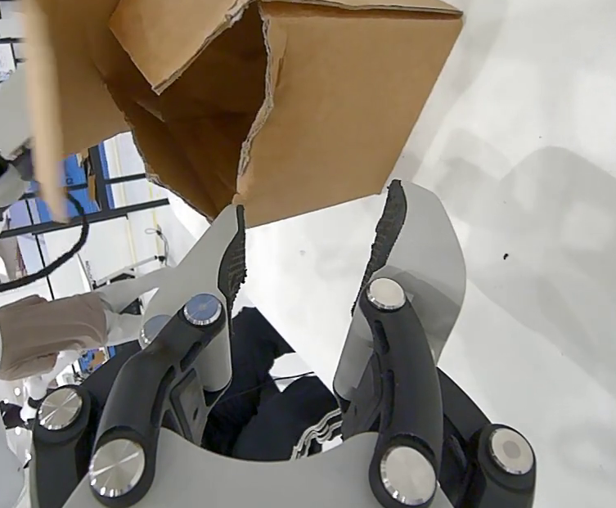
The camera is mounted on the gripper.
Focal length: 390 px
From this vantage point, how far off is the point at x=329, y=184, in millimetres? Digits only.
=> 154
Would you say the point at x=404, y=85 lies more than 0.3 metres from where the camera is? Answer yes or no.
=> No
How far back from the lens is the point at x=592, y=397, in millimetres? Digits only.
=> 134
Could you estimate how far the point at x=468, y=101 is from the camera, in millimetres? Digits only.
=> 140
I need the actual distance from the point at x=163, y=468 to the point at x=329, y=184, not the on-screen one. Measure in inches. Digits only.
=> 4.5
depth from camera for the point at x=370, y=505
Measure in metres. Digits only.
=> 0.060
